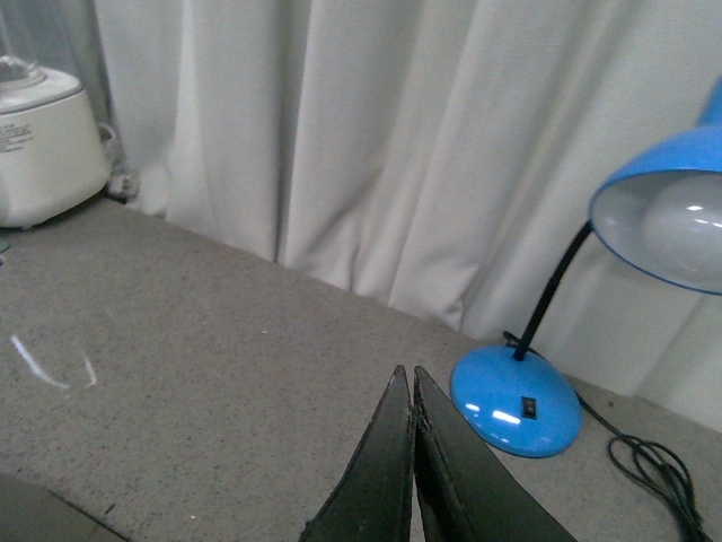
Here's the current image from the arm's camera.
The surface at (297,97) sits 517 mm from the camera.
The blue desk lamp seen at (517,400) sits 467 mm from the camera.
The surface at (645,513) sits 413 mm from the camera.
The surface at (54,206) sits 651 mm from the camera.
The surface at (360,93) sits 468 mm from the camera.
